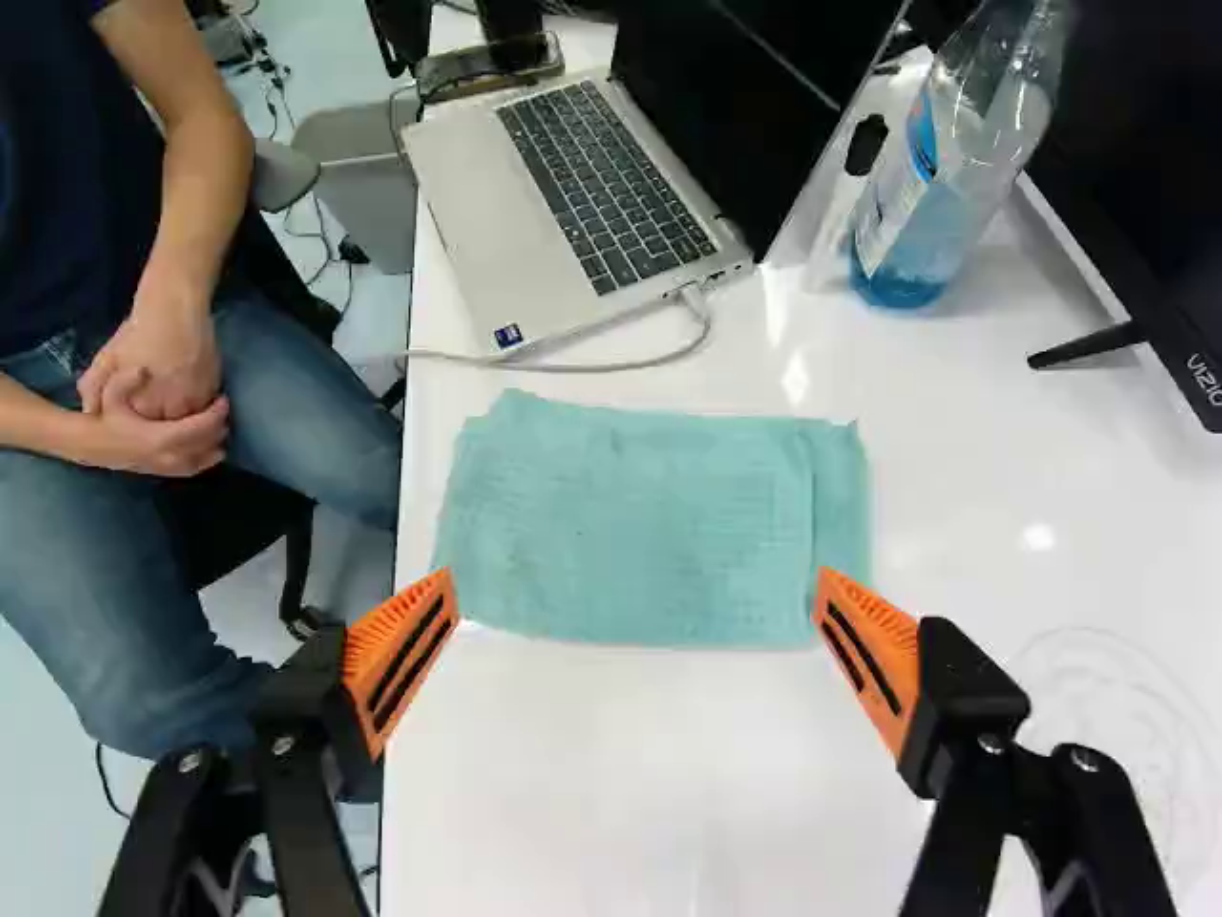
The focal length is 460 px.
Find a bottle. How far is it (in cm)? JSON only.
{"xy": [907, 237], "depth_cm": 28.8}
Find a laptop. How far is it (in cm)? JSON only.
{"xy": [485, 251], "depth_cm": 36.5}
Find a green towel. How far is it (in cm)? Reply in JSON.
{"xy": [638, 526], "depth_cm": 26.1}
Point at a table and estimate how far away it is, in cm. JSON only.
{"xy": [575, 767], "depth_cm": 22.6}
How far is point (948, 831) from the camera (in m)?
0.09
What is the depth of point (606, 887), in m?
0.21
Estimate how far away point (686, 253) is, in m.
0.35
